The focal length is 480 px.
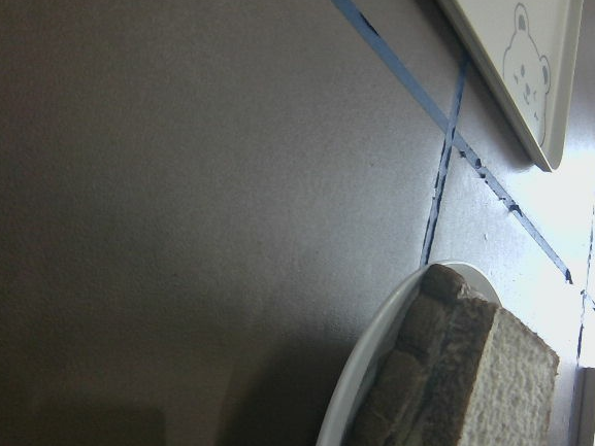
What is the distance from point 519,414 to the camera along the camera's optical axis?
215 millimetres

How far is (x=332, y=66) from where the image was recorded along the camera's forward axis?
214mm

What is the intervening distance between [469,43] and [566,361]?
1.276 feet

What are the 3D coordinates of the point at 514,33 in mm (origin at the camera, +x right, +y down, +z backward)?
(170, -149, -374)

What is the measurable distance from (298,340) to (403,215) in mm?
98

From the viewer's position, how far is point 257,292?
183 millimetres

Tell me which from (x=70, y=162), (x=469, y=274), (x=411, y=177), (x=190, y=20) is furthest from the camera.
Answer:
(x=411, y=177)

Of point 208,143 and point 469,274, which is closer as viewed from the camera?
point 208,143

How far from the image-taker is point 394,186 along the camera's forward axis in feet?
0.83

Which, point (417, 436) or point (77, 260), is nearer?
point (77, 260)

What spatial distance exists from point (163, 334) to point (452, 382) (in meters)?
0.11

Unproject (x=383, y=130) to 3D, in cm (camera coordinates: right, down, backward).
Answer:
(4.4, -4.7, -24.4)

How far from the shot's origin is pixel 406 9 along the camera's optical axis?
10.20 inches

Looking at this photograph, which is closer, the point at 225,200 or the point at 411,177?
the point at 225,200

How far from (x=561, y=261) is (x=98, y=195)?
0.48 metres

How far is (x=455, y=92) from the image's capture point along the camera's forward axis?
30.3 centimetres

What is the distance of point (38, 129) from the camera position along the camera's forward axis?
5.00 inches

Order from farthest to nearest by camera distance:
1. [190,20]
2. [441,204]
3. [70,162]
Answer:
[441,204], [190,20], [70,162]

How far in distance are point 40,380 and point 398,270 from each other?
7.04 inches

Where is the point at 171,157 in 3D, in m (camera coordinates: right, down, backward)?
(-0.040, -0.021, -0.156)

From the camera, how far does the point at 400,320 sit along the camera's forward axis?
202 mm

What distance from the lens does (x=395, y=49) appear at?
0.25 metres

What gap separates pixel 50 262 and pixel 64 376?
3.2cm
